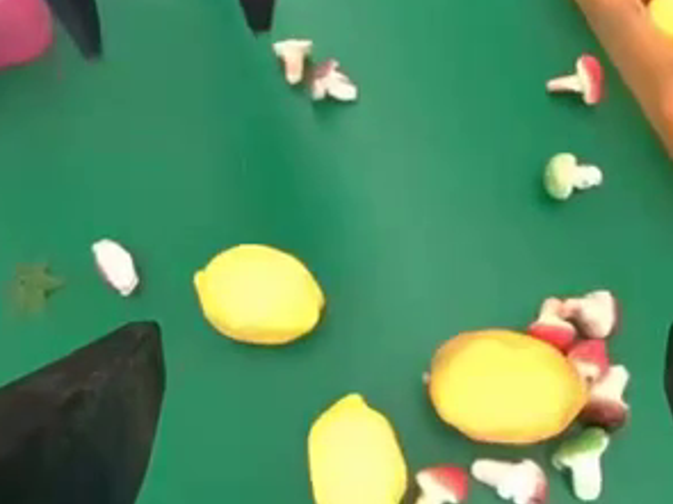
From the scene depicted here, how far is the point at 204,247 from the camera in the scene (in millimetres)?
456

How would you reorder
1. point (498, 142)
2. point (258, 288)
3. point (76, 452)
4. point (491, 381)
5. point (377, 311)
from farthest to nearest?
point (498, 142) > point (377, 311) > point (258, 288) > point (491, 381) > point (76, 452)

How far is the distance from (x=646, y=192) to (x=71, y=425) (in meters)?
0.434

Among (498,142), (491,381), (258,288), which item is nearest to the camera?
(491,381)

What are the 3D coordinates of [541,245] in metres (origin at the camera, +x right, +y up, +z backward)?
(0.122, 0.004, -0.443)

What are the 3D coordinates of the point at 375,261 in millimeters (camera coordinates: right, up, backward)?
(23, -5, -446)

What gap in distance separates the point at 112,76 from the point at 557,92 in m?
0.299

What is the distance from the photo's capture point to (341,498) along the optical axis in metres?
0.367

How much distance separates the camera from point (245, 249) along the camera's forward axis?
16.19 inches

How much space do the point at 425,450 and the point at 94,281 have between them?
0.219 meters

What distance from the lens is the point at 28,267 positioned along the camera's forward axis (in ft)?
1.504

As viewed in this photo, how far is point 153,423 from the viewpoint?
4.18 inches

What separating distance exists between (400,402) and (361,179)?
0.141 metres

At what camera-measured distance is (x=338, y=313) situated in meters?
0.435

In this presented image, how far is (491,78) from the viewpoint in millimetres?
489

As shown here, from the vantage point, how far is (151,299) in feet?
1.461

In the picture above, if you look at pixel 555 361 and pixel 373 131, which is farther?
pixel 373 131

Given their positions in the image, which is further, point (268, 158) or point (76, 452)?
point (268, 158)

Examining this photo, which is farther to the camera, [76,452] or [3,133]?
[3,133]

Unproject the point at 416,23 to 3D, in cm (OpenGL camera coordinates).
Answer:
(5.5, 15.7, -50.9)

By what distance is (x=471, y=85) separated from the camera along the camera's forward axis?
1.600 ft

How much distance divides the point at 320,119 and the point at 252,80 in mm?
57

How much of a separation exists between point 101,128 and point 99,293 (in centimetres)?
11.6
